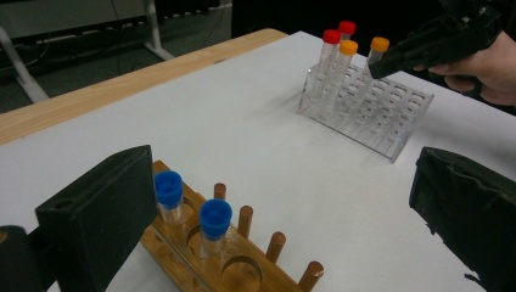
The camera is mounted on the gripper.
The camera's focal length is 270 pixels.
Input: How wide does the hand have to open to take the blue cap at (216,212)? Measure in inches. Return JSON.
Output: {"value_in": 0.6}
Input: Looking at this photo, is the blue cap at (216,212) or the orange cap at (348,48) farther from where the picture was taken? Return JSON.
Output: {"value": "orange cap"}
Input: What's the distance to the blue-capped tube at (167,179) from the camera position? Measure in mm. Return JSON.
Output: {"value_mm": 145}
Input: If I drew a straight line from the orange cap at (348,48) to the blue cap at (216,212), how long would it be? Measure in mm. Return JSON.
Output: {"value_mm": 275}
